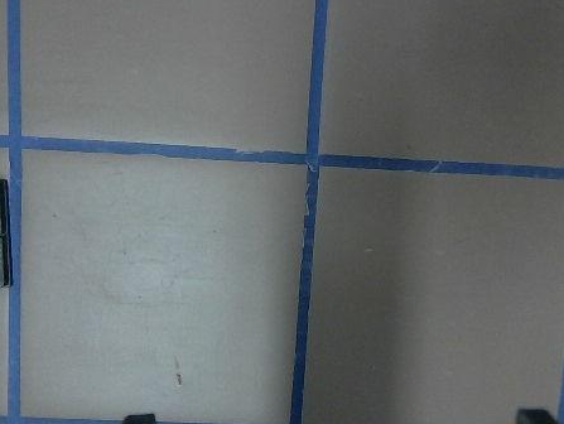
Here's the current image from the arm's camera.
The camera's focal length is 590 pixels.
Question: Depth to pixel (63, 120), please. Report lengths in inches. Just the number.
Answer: 18.6

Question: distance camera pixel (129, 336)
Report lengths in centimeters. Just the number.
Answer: 49.8

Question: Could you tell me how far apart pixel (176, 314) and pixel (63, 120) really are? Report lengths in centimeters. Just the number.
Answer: 18.4

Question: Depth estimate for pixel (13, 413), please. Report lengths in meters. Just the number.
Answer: 0.502

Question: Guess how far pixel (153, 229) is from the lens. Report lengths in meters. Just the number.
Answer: 0.486

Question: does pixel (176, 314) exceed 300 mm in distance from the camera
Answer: yes

